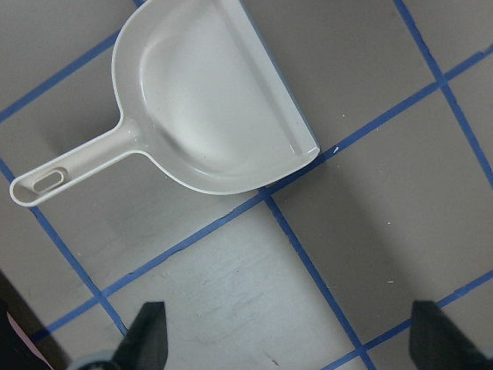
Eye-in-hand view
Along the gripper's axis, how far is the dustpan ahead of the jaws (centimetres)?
32.6 centimeters
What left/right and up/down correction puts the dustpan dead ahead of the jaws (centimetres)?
7.6 centimeters to the left, 8.2 centimeters up
